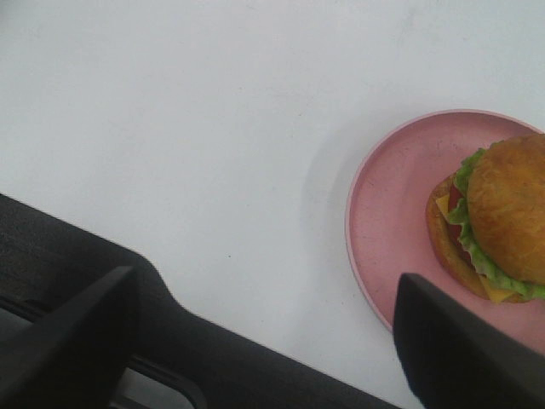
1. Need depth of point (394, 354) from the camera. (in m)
0.315 metres
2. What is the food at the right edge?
It is a burger.
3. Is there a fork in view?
No, there is no fork in view.
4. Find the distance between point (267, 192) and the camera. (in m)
0.347 metres
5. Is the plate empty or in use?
The plate is in use, with food on it.
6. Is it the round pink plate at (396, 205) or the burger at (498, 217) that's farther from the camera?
the round pink plate
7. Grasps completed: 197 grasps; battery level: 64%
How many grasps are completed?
197 grasps
